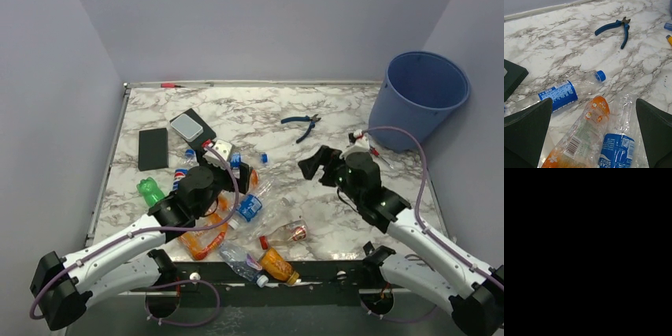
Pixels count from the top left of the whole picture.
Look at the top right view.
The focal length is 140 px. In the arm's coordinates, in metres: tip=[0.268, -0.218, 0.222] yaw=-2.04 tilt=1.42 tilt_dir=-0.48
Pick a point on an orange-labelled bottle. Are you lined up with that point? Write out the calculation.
Orange-labelled bottle: pixel (586, 134)
Going straight down, the gripper lands at: (591, 131)
Error right in the image ~ -0.008 m
Error up in the image ~ -0.005 m
Image right, in the arm's axes = (cos(yaw), sin(yaw)) = (cos(-2.04), sin(-2.04)) = (-0.452, -0.892)
Image up, in the arm's axes = (-sin(yaw), cos(yaw)) = (0.892, -0.452)
Move = error right * image right + error up * image up = -0.008 * (-0.452, -0.892) + (-0.005) * (0.892, -0.452) = (-0.001, 0.009) m
Target = tip + move = (0.268, -0.218) + (-0.001, 0.009) = (0.267, -0.209) m
Distance to move = sqrt((-0.001)**2 + 0.009**2) = 0.009 m
Lined up (within 0.02 m)? 0.009 < 0.02, so yes
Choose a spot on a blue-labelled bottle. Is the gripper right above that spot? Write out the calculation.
Blue-labelled bottle: pixel (617, 146)
Going straight down, the gripper lands at: (591, 131)
Error right in the image ~ 0.052 m
Error up in the image ~ -0.027 m
Image right, in the arm's axes = (cos(yaw), sin(yaw)) = (cos(-2.04), sin(-2.04)) = (-0.452, -0.892)
Image up, in the arm's axes = (-sin(yaw), cos(yaw)) = (0.892, -0.452)
Move = error right * image right + error up * image up = 0.052 * (-0.452, -0.892) + (-0.027) * (0.892, -0.452) = (-0.048, -0.034) m
Target = tip + move = (0.268, -0.218) + (-0.048, -0.034) = (0.220, -0.252) m
Distance to move = sqrt((-0.048)**2 + (-0.034)**2) = 0.059 m
Lined up (within 0.02 m)? 0.059 >= 0.02, so no
